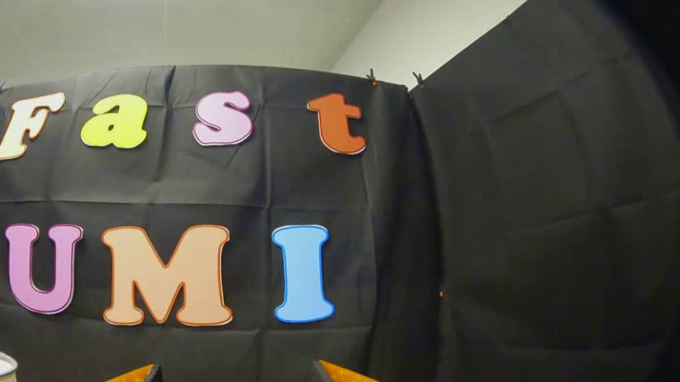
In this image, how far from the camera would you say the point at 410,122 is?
109.6 cm

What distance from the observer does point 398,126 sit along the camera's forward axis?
105.6 centimetres

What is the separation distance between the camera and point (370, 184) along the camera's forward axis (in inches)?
36.53

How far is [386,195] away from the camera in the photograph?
3.014 feet

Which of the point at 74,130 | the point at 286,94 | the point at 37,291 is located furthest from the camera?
the point at 286,94

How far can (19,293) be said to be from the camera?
15.96 inches

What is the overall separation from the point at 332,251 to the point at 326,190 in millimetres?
197

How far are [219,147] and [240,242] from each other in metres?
0.307

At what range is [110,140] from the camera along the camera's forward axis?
66.6 cm

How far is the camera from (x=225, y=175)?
29.92 inches

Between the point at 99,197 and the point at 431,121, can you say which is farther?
the point at 431,121

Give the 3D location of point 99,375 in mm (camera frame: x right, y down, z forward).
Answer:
(-547, 511, 434)

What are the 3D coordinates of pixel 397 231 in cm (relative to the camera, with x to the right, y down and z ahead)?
(17.7, 12.9, 90.5)

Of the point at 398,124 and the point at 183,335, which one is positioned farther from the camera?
the point at 398,124

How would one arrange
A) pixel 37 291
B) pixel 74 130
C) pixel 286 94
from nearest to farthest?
pixel 37 291
pixel 74 130
pixel 286 94

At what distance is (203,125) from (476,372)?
1116mm

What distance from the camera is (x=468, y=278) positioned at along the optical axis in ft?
2.649

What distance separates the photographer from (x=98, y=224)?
57.5 cm

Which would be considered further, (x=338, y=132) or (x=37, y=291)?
(x=338, y=132)

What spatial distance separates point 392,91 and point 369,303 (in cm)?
85.5

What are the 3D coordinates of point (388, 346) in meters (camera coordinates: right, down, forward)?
(0.171, 0.486, 0.774)

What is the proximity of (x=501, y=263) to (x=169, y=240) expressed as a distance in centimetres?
86.6

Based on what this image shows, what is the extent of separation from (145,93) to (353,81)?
724 mm
